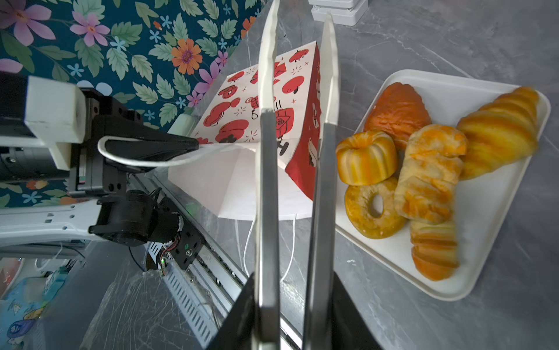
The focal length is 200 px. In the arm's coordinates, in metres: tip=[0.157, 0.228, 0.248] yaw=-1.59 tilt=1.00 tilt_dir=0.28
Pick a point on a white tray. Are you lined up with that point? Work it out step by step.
White tray: pixel (490, 224)
Where the gripper would land, going straight down: (290, 281)
Gap right in the picture ≈ 0.170 m
Gap up in the picture ≈ 0.055 m
Picture right, in the arm's axes = (cos(yaw), sin(yaw)) = (cos(-1.59), sin(-1.59)) = (-0.019, -1.000)
Picture up, in the arm's axes = (-sin(yaw), cos(yaw)) = (1.000, -0.019)
Move = gap right × picture right + gap up × picture up = 0.170 × (-0.019, -1.000) + 0.055 × (1.000, -0.019) = (0.052, -0.171) m
Target = tip + move = (0.157, 0.228) + (0.052, -0.171) = (0.209, 0.057) m
Distance to move = √(0.052² + (-0.171)²) = 0.179 m
Lined up (within 0.02 m)? 0.179 ≥ 0.02, so no
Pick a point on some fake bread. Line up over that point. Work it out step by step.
Fake bread: pixel (430, 169)
Where the gripper would land, going straight down: (290, 281)
Gap right in the picture ≈ 0.105 m
Gap up in the picture ≈ 0.102 m
Picture right, in the arm's axes = (cos(yaw), sin(yaw)) = (cos(-1.59), sin(-1.59)) = (-0.019, -1.000)
Picture up, in the arm's axes = (-sin(yaw), cos(yaw)) = (1.000, -0.019)
Move = gap right × picture right + gap up × picture up = 0.105 × (-0.019, -1.000) + 0.102 × (1.000, -0.019) = (0.100, -0.107) m
Target = tip + move = (0.157, 0.228) + (0.100, -0.107) = (0.257, 0.121) m
Distance to move = √(0.100² + (-0.107)²) = 0.146 m
Lined up before the move (within 0.02 m)? 0.146 ≥ 0.02, so no
